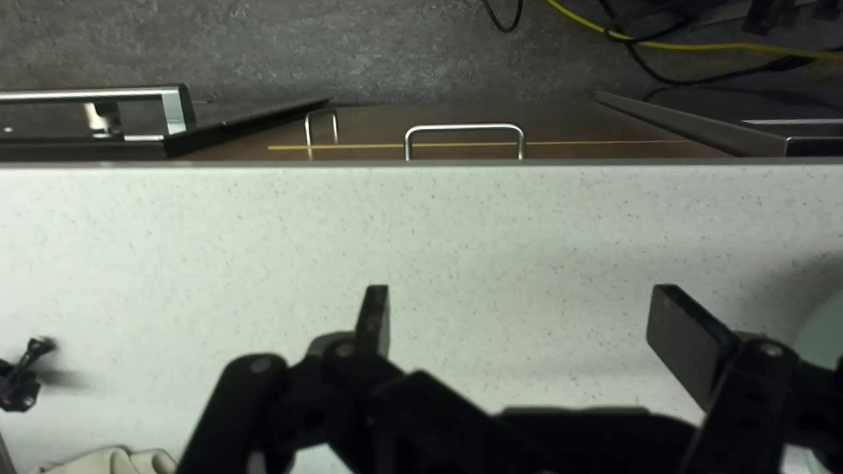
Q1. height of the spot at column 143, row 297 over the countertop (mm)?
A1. Approximately 0 millimeters

